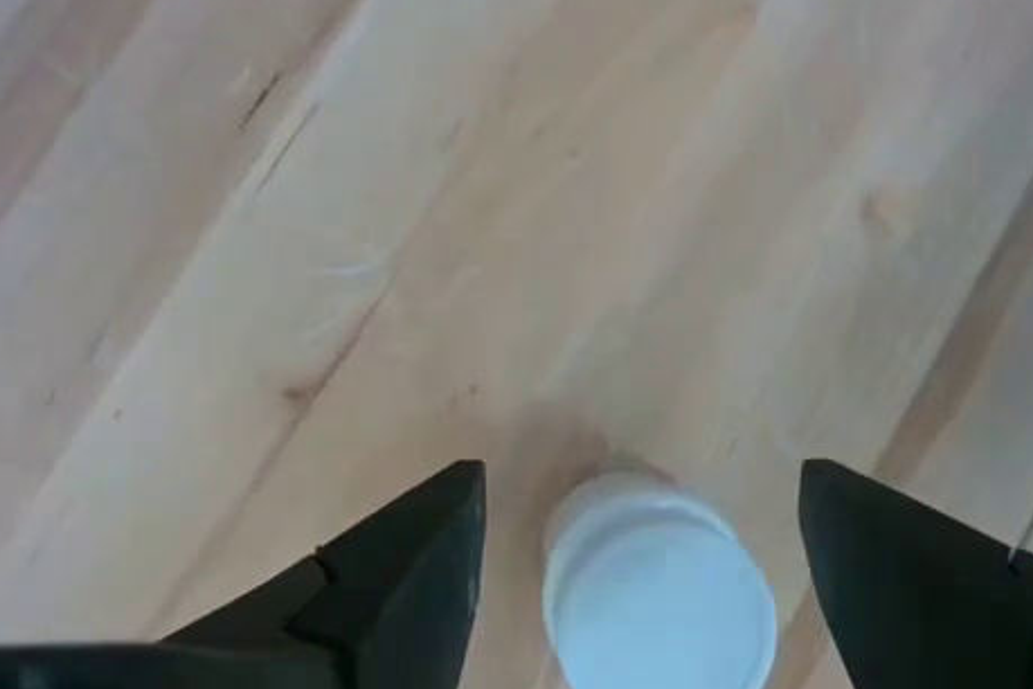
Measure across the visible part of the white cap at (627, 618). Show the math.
Physical size ≈ 3.4 cm
Edge pixels: (557, 654), (750, 558)
Size in pixels = sqrt((750 - 557)^2 + (654 - 558)^2) = 216 px
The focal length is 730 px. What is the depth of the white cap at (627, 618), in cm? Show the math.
Depth = focal length * physical size / size in pixels = 730 * 3.4 / 216 = 11.5 cm
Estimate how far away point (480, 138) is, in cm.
18.9
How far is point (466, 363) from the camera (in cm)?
18.5
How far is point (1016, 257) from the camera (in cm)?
19.7
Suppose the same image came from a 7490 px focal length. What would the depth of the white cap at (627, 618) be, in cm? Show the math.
Depth = focal length * physical size / size in pixels = 7490 * 3.4 / 216 = 117.9 cm
